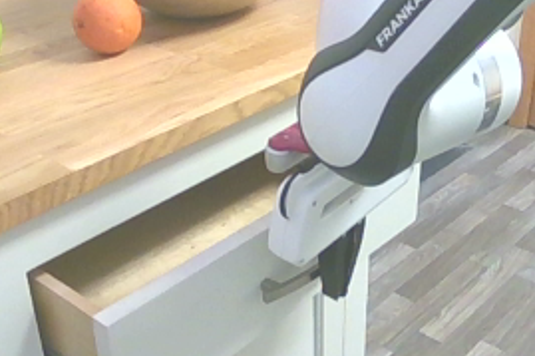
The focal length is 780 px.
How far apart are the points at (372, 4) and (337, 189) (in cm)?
16.4
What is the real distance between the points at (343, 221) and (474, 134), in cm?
17.9
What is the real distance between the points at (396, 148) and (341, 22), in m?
0.15
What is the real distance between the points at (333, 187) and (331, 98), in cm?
15.2
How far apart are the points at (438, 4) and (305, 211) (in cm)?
23.5
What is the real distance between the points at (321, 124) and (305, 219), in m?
0.13
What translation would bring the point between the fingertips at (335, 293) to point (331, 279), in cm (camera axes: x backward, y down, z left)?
2.2, -1.7, 0.5
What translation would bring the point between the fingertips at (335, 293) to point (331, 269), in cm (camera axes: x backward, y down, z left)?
3.2, -2.8, 0.6
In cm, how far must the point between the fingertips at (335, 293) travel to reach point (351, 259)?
4.8
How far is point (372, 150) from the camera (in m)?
0.51
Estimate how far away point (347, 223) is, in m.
0.71
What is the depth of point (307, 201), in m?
0.64
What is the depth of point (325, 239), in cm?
68.8
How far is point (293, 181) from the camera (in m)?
0.64
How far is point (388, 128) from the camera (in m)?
0.50
